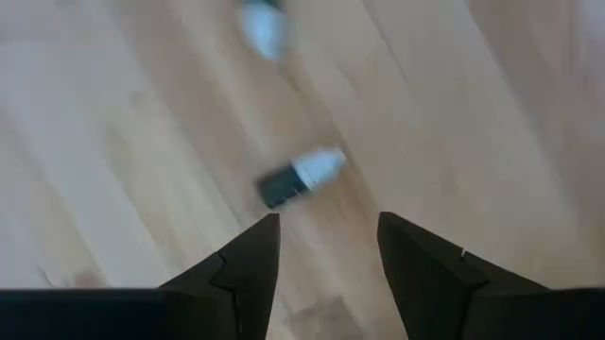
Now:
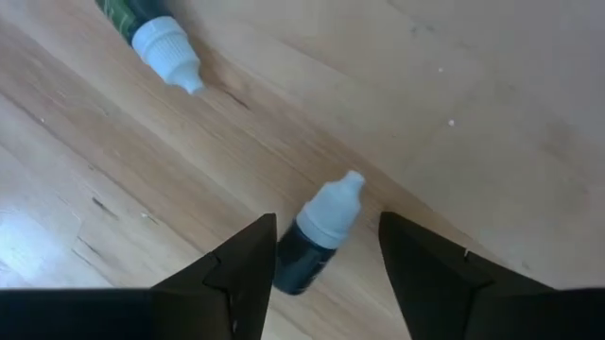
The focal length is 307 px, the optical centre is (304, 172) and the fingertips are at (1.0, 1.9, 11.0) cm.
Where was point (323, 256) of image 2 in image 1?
[299, 187]
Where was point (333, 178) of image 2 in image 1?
[324, 144]
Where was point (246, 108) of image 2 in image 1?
[295, 89]
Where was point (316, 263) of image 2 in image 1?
[292, 189]
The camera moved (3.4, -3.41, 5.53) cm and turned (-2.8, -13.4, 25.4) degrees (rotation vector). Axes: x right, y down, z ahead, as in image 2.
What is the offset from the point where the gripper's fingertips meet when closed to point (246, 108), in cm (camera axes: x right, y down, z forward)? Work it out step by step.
Match in image 1: (295, 89)
Lens distortion: small
With the camera's turn undone = (295, 89) rotated by (2.8, 13.4, -25.4) degrees = (326, 69)
Shift in x = 326 - 246 = 80 px
Pixels from centre = 326 - 304 = 22 px
Depth = (focal length × move right - pixels from centre × move ahead) / shift = (307 × 3.4 - 22 × 5.53) / 80 = (1043.8 - 121.66) / 80 = 922.14 / 80 = 11.5 cm
Right of the camera = (x - centre x) × depth / focal length = (246 - 304) × 11.5 / 307 = -2.2 cm
Down from the camera = (y - centre y) × depth / focal length = (108 - 172) × 11.5 / 307 = -2.4 cm
Offset = (right, down, depth) - fingertips = (-2.2, -2.4, 11.5) - (1.0, 1.9, 11.0) = (-3.2, -4.3, 0.5) cm
If I closed now, would that point be between the fingertips? no
